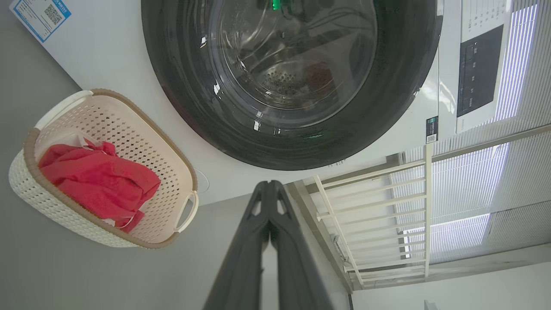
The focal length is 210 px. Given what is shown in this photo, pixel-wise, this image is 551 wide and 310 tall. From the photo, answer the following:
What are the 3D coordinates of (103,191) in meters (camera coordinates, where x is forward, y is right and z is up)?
(0.334, -0.283, -0.041)

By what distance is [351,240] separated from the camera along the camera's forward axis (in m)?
2.457

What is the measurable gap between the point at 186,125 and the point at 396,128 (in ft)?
1.582

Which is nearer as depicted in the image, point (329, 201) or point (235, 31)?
point (235, 31)

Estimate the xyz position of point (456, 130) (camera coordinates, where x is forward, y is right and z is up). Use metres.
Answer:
(0.460, 0.403, 0.083)

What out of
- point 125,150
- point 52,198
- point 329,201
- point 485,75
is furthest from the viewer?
point 329,201

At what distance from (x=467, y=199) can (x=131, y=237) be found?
2.616 meters

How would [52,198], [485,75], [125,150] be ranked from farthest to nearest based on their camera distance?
[125,150] > [485,75] > [52,198]

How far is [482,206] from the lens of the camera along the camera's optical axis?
1985mm

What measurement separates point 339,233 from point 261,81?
2.195 meters

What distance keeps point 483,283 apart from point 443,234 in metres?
0.973

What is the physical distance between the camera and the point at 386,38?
1.136 ft

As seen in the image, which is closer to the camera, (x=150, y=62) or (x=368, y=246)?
(x=150, y=62)

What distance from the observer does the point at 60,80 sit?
437 millimetres

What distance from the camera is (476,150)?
161.0cm

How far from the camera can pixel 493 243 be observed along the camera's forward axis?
236.2cm

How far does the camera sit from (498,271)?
8.087 feet

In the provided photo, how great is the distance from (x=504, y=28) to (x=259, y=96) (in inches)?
18.27

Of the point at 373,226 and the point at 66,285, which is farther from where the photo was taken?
the point at 373,226

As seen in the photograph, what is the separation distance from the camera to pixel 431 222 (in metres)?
2.194

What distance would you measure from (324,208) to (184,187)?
1.831 meters

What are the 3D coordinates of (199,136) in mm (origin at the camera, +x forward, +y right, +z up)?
(511, -188, 73)

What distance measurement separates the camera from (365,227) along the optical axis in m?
2.285
